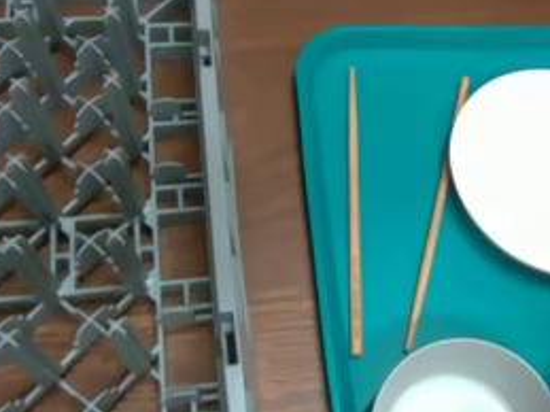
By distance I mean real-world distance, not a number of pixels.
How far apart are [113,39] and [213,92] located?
0.121 metres

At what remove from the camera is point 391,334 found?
0.467m

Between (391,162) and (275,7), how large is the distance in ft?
0.569

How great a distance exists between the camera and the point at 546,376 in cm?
45.1

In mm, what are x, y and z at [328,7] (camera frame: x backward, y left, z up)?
(-603, -48, 168)

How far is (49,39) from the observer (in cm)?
56.7

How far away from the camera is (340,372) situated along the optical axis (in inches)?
17.53

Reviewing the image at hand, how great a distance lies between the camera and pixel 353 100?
0.551m

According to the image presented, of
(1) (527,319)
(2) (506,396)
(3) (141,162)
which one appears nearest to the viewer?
(2) (506,396)

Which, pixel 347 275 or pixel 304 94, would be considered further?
pixel 304 94

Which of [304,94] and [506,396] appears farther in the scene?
[304,94]

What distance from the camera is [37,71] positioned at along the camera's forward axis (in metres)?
0.524

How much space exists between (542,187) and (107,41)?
0.335 m

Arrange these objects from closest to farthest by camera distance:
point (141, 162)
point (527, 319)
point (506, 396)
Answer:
point (506, 396) < point (527, 319) < point (141, 162)

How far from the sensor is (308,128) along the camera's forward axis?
531mm

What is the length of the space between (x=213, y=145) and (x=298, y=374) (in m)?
0.160

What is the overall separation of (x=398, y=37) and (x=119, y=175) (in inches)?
10.00

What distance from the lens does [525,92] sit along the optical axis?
1.776ft

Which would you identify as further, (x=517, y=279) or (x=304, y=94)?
(x=304, y=94)

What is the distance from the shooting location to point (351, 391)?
44.6 centimetres

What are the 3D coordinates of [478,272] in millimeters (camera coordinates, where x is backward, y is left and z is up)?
(-488, -149, -48)

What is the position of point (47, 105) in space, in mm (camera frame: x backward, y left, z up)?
(-535, 155, 70)

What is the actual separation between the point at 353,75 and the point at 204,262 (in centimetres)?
19.6
